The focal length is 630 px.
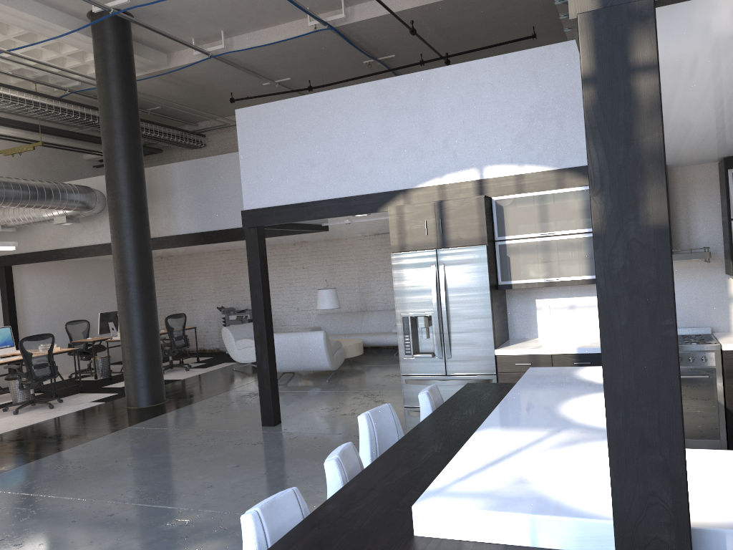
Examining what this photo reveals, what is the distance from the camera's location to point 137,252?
871 cm

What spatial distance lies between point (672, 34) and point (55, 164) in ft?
43.8

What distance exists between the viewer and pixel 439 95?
6.04 m

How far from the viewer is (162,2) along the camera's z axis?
851 centimetres

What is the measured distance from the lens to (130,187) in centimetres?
868

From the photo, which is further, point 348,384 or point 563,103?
point 348,384

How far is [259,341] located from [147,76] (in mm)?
6194

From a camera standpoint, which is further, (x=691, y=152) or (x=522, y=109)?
(x=522, y=109)

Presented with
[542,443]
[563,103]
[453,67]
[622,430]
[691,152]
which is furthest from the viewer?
[453,67]

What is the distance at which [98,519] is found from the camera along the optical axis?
4612 mm

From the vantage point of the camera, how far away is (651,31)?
136 cm

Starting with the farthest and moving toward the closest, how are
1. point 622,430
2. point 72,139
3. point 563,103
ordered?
point 72,139 → point 563,103 → point 622,430

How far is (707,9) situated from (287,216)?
5.33 m

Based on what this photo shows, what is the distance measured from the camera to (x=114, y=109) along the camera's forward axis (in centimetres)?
861

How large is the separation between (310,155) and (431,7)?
3.67 metres

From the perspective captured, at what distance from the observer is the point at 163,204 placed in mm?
9885

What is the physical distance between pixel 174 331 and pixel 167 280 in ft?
11.1

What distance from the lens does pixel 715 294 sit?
5254mm

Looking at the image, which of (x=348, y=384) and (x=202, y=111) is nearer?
(x=348, y=384)

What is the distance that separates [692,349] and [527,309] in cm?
148

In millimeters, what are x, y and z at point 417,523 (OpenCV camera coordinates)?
(151, 701, 1867)

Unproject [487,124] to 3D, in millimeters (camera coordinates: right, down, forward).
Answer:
(1118, -1488, 5885)

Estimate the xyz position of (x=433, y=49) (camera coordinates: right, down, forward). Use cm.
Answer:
(102, -359, 970)
